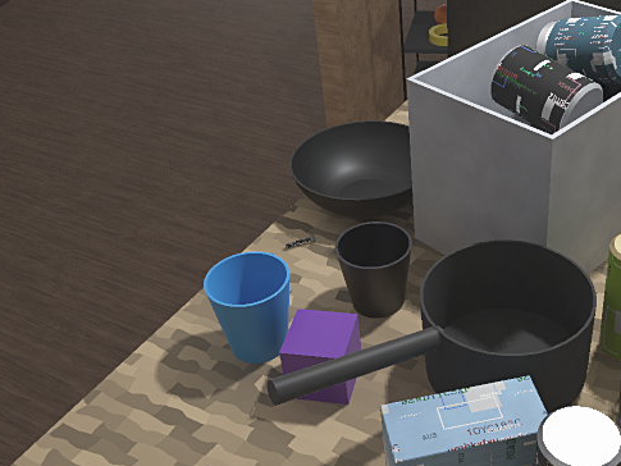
(1) Find the distance between pixel (425, 199) and the camera.
Solution: ~39.3 inches.
(2) Which one's nearer, the bowl located at (356, 168) or the box located at (461, 447)?
Solution: The box.
(3) What's the z-distance of the can located at (542, 90) from the camera?
Solution: ~35.4 inches.
